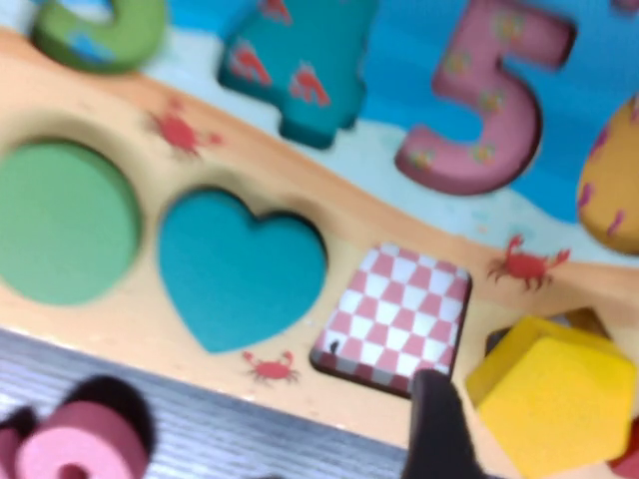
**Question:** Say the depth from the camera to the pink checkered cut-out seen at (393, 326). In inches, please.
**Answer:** 5.6 in

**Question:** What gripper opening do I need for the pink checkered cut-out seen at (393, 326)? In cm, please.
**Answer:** 2.9 cm

